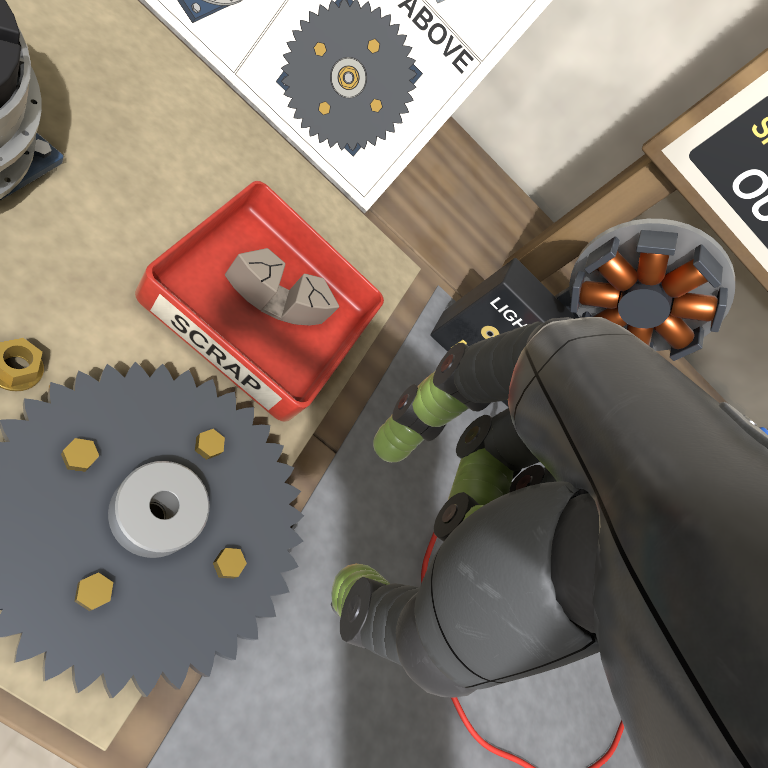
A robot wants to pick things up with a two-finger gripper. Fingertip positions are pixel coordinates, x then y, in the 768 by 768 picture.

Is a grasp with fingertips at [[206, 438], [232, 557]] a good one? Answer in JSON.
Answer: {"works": false, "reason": "slips"}

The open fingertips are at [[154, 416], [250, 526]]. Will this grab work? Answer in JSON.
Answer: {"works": false, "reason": "slips"}

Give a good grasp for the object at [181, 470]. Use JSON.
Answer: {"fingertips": [[110, 459], [201, 563]]}

